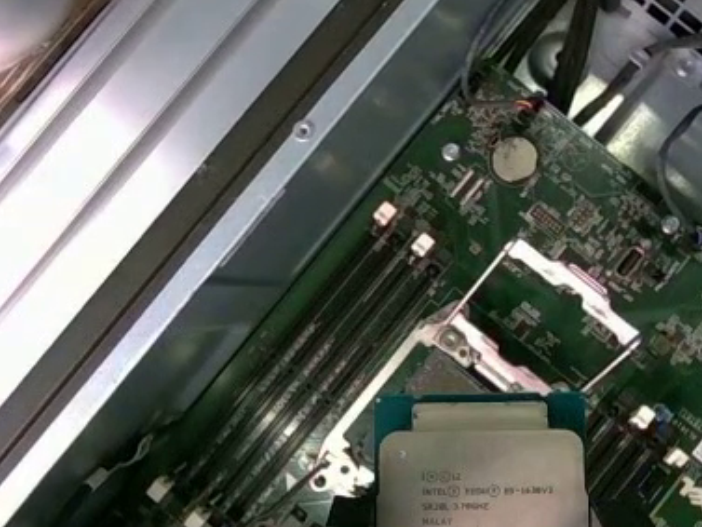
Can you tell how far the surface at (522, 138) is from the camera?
Around 0.314 metres
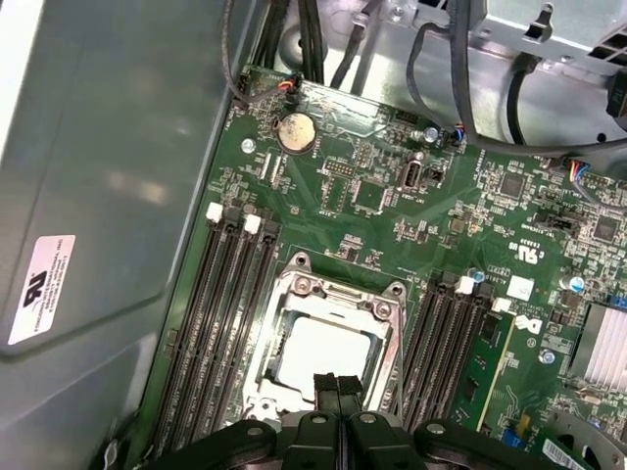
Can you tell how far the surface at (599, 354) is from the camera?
Around 0.206 metres
